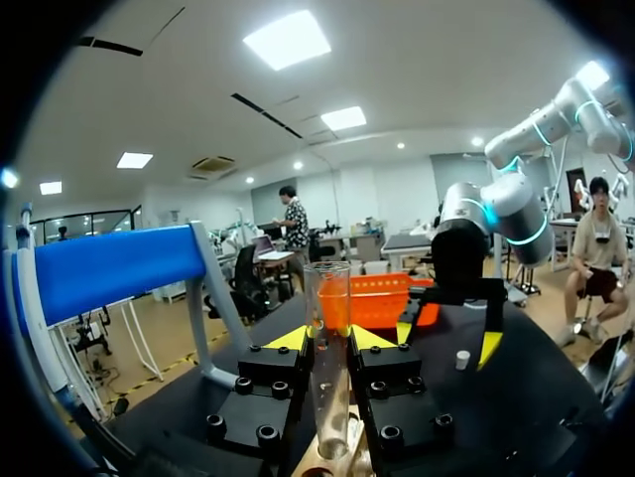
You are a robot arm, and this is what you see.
Camera distance of the point at (171, 327)? (in metres)
It's 2.13 m away.
Less than 5 m between the lens and the point at (453, 131)? True or false?
true
Say the depth of the point at (272, 173). (in metres)
Depth: 4.92 m.
What is the true 3D distance from the point at (327, 149) to the point at (456, 140)? (in metres)
Around 2.83 m, point to point.
